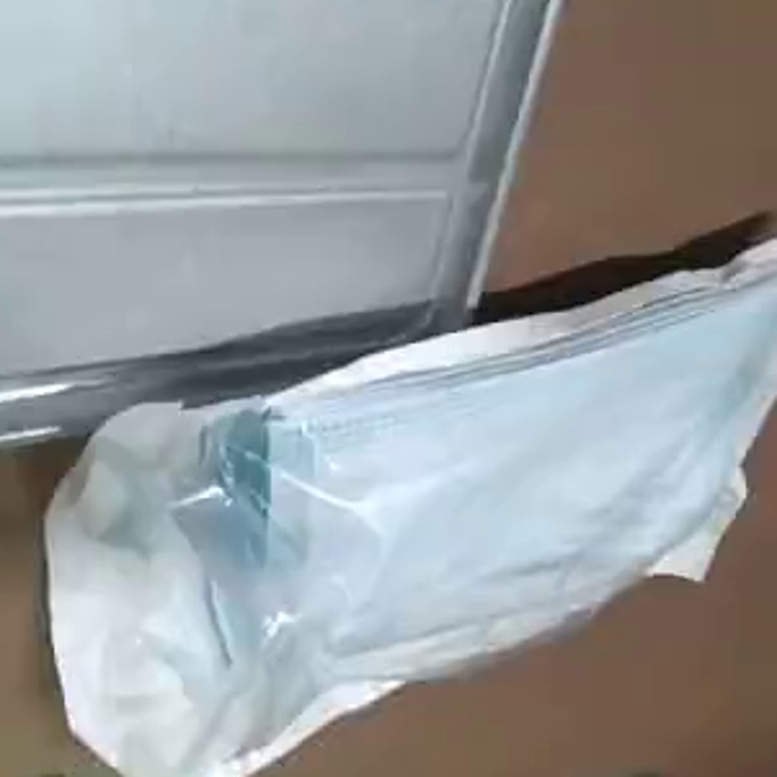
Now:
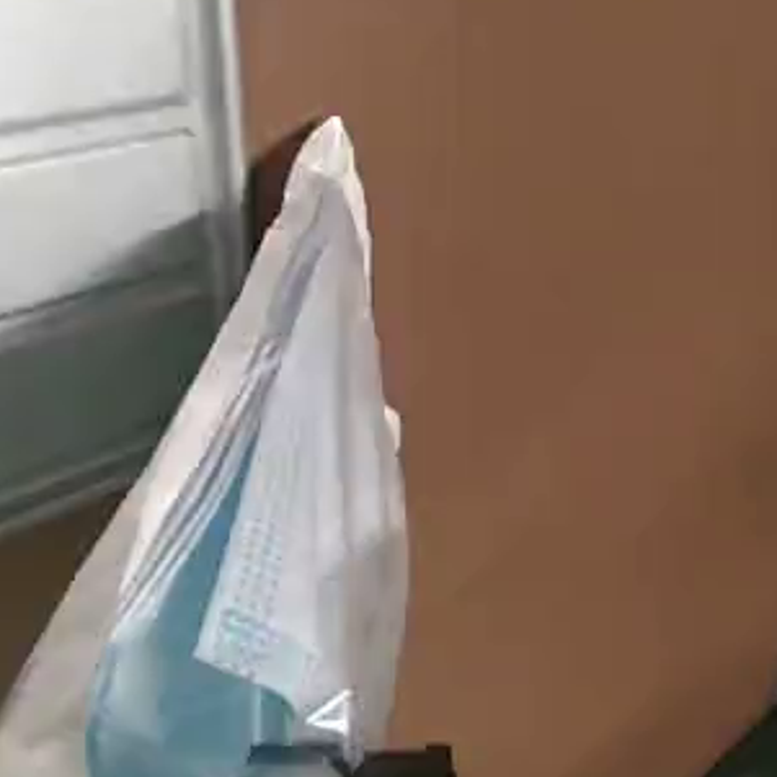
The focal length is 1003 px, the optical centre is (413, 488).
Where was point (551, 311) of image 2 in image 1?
hidden
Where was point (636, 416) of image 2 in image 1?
out of view
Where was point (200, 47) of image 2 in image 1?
out of view
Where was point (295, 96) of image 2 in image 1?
out of view
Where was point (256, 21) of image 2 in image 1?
out of view
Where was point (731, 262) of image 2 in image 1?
out of view
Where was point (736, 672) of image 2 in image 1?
out of view
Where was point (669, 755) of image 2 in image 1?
out of view
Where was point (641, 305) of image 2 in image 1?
out of view
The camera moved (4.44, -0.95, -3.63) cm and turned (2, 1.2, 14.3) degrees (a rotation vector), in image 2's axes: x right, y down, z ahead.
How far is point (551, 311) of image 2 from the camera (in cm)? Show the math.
Same point in image 1: hidden, so can't triangulate
Depth ≈ 39.0 cm
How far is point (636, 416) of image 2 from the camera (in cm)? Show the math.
Same point in image 1: out of view, so can't triangulate
Depth ≈ 47.4 cm
